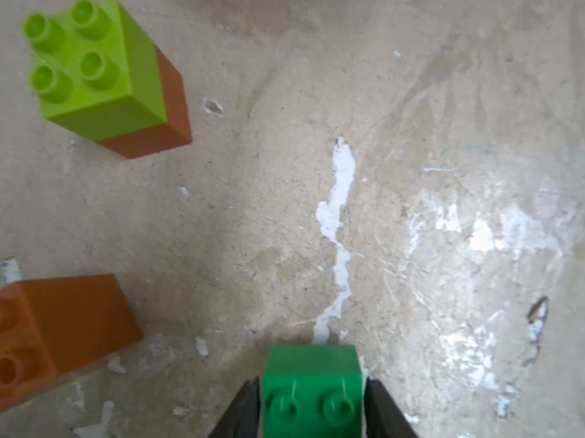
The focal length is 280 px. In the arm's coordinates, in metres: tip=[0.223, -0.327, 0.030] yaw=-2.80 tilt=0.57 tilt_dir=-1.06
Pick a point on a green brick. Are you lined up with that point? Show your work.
Green brick: at (312, 408)
Where the gripper would land: (315, 397)
Offset right in the picture ≈ 0.000 m
Offset up in the picture ≈ 0.001 m
Picture right, in the arm's axes = (cos(yaw), sin(yaw)) = (cos(-2.80), sin(-2.80)) = (-0.942, -0.335)
Picture up, in the arm's axes = (-sin(yaw), cos(yaw)) = (0.335, -0.942)
Move = offset right · picture right + offset up · picture up = 0.000 · (-0.942, -0.335) + 0.001 · (0.335, -0.942) = (0.000, -0.001) m
Goal = tip + move = (0.223, -0.327) + (0.000, -0.001) = (0.223, -0.328) m
Distance to move = √(0.000² + (-0.001)²) = 0.001 m
Lined up (within 0.02 m)? 0.001 < 0.02, so yes
